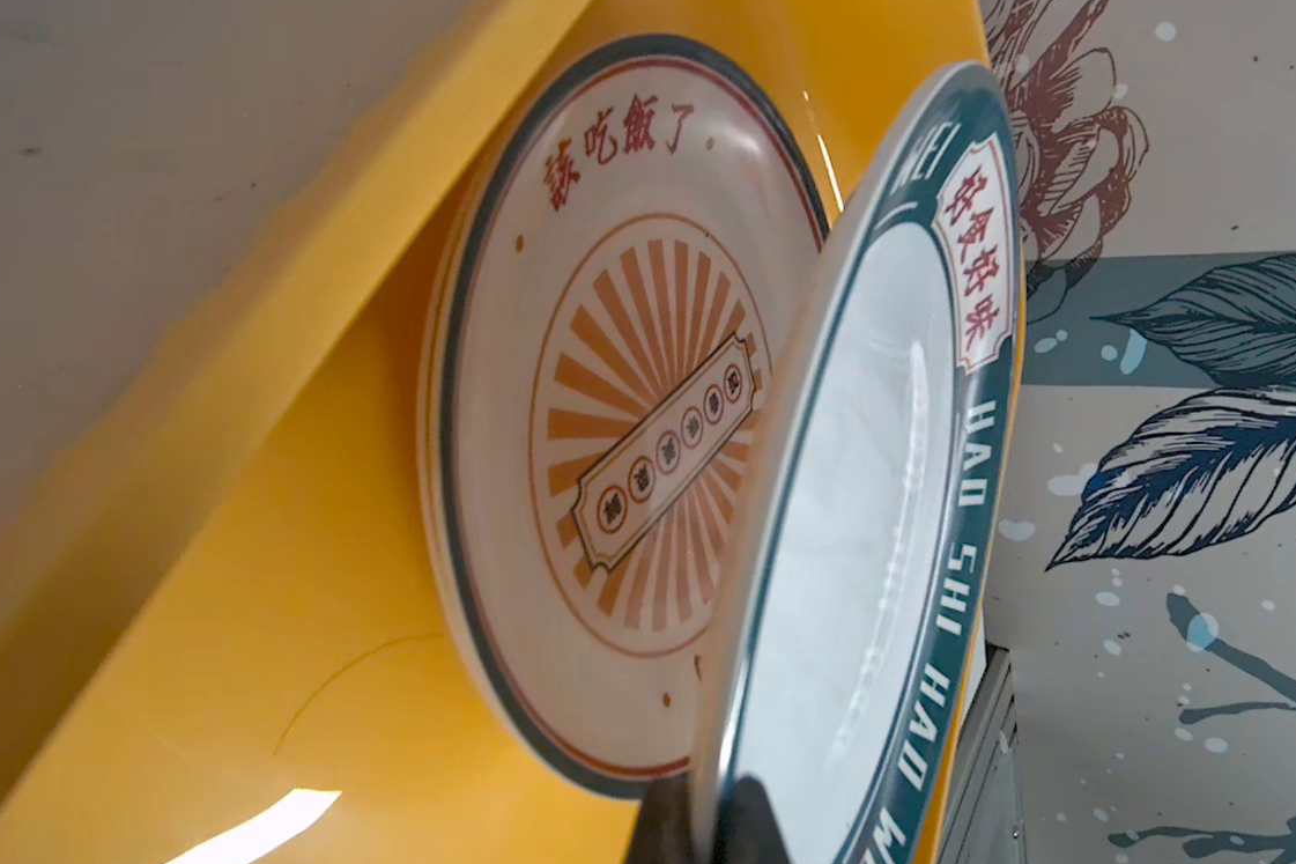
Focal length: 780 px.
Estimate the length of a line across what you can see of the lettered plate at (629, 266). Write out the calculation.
Real size ≈ 15.5 cm
Edges: (511, 725), (689, 41)
Size in the image = √((689 - 511)² + (725 - 41)²) = 707 px
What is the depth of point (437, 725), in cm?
17.0
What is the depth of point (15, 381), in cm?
11.1
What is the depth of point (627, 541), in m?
0.200
